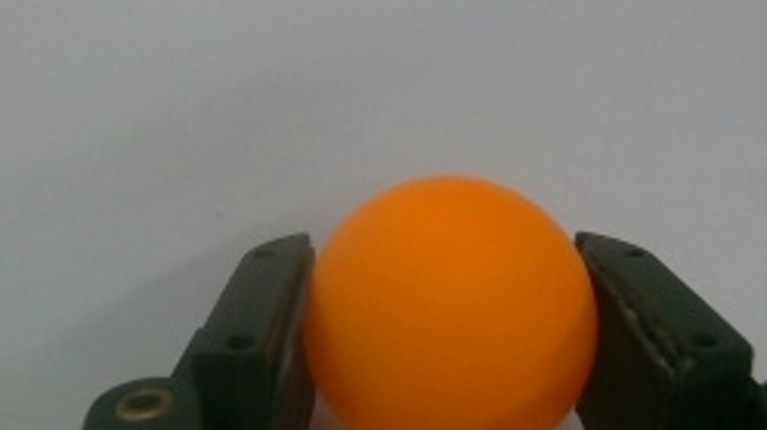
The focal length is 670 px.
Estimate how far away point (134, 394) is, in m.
0.069
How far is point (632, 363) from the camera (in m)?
0.076
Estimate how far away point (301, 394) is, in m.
0.085
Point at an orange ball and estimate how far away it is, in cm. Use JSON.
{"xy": [453, 301], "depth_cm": 7.6}
